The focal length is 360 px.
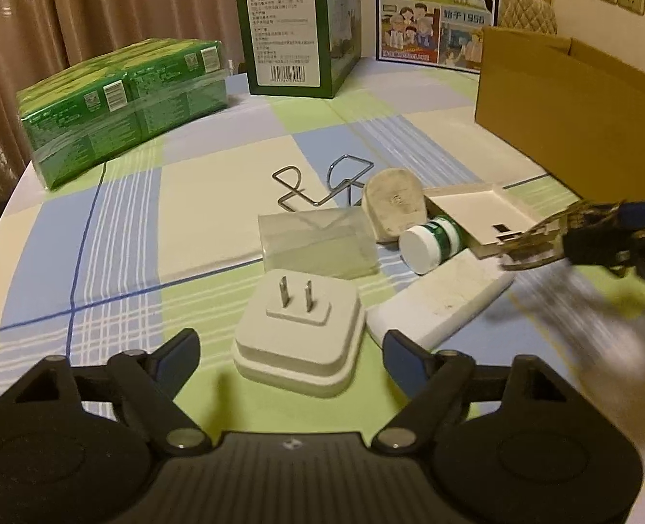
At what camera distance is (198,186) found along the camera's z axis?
31.7cm

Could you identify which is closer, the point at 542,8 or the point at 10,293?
the point at 10,293

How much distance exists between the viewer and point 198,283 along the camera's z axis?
0.772 feet

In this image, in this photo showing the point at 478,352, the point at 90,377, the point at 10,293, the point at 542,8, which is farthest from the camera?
the point at 542,8

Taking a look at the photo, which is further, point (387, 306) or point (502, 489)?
point (387, 306)

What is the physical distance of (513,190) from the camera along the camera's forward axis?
0.31 metres

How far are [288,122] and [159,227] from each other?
0.22 meters

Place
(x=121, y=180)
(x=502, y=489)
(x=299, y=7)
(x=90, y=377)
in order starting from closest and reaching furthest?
(x=502, y=489), (x=90, y=377), (x=121, y=180), (x=299, y=7)

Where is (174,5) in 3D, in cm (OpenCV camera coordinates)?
(-51.7, -92.9, 98.2)

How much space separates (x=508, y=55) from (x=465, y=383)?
383mm

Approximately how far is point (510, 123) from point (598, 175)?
0.13 meters

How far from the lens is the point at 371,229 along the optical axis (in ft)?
0.81

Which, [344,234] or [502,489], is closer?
[502,489]

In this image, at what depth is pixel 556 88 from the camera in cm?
27.4

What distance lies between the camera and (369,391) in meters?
0.18

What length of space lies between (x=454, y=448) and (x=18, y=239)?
0.39 metres

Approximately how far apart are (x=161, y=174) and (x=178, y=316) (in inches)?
7.35

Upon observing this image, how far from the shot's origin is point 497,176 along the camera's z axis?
0.33 m

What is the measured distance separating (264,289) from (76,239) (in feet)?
0.67

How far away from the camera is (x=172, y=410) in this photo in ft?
0.23

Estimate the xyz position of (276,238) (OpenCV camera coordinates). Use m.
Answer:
(-0.029, -0.014, 0.223)

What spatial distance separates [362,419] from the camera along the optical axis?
16.8 cm

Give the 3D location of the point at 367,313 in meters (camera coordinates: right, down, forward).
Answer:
(0.026, 0.030, 0.208)
